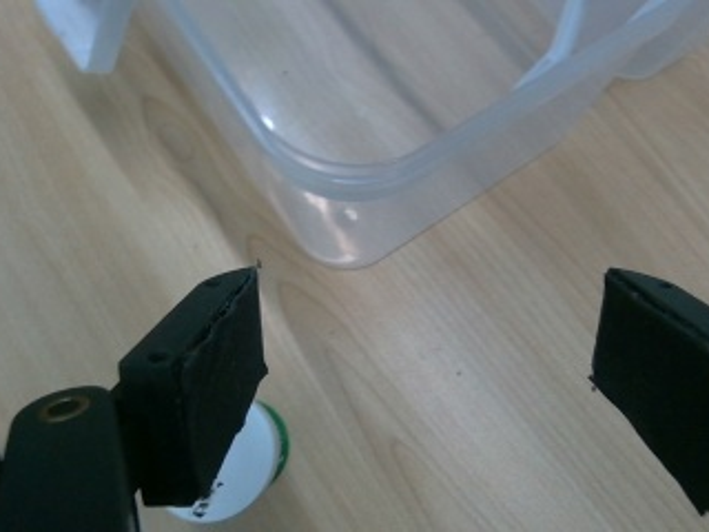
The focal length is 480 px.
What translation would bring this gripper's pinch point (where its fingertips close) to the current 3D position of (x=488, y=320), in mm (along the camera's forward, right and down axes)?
(118, 49, 20)

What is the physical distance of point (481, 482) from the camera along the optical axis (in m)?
0.207

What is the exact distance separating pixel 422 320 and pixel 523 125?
0.414 feet

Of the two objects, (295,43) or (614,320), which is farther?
(295,43)

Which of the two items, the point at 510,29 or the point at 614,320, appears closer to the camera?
the point at 614,320

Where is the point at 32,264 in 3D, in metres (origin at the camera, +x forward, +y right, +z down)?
(0.232, -0.149, 0.000)

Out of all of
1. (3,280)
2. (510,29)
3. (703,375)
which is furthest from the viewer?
(510,29)

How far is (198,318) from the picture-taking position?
8.0cm

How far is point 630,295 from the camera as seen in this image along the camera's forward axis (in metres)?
0.082

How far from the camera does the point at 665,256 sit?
24.4cm

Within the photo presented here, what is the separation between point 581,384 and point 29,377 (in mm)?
248

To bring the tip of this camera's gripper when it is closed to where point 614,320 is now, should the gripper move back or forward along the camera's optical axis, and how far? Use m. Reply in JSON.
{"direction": "back", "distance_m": 0.025}

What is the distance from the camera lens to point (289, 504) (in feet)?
0.665

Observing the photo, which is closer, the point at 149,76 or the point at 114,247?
the point at 114,247

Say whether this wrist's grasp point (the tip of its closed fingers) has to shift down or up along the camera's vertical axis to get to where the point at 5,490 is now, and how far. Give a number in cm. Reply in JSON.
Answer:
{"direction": "down", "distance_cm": 1.8}

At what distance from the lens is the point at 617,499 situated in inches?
8.10

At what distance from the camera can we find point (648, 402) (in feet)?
0.258

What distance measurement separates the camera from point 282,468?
0.666 feet

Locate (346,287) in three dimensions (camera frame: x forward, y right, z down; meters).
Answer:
(0.233, -0.003, 0.010)

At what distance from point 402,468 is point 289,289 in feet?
0.314

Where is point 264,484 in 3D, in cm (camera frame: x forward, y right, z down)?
(15.6, -2.8, 7.0)

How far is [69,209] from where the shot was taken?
0.241m

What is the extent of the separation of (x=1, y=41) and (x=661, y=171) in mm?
369

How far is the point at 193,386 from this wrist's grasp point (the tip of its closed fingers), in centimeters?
5.8

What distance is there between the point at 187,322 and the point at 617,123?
277mm

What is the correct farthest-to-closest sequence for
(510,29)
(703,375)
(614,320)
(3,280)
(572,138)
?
(510,29) > (572,138) > (3,280) > (614,320) > (703,375)

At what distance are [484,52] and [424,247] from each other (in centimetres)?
13.1
